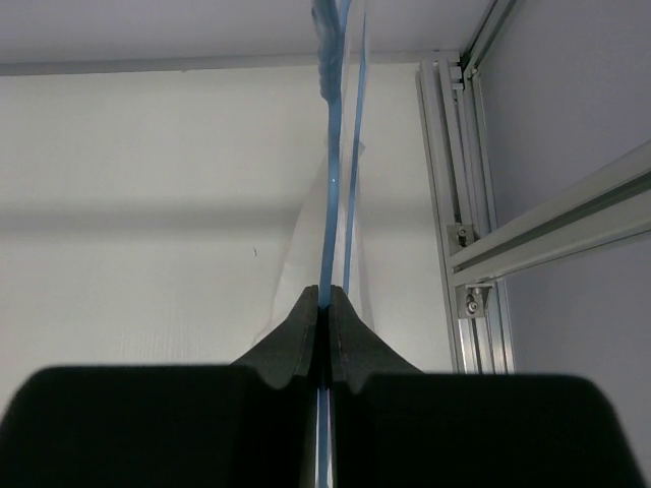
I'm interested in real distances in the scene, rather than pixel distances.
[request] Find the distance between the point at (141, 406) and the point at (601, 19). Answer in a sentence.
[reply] The actual distance between the point at (141, 406) and the point at (601, 19) is close to 48.1cm.
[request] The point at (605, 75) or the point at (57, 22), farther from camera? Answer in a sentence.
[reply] From the camera's viewpoint, the farther of the point at (605, 75) and the point at (57, 22) is the point at (57, 22).
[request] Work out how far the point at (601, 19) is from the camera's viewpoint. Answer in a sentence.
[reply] The point at (601, 19) has a depth from the camera of 36.2cm.
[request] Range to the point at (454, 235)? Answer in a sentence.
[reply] By my estimate, the point at (454, 235) is 51.1cm from the camera.
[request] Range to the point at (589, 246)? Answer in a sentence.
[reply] The range from the camera to the point at (589, 246) is 26.2cm.
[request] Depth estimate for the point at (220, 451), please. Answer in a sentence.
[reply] The range from the camera to the point at (220, 451) is 3.1cm.
